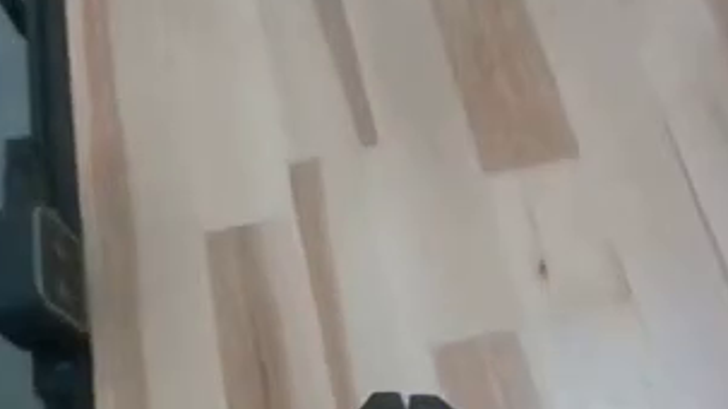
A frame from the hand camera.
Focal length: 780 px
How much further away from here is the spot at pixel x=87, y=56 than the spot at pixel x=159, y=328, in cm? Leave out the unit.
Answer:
6.9
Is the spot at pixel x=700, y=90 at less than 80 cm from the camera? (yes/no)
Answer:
Yes.
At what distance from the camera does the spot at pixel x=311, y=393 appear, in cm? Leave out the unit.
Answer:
31.7
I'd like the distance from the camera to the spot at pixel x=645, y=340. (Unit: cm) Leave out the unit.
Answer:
32.6
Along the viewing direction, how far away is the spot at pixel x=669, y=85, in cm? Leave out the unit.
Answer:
38.6
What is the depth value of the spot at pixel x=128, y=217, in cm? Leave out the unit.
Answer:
35.7
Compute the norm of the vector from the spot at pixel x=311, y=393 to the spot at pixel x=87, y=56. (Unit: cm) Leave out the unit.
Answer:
21.0
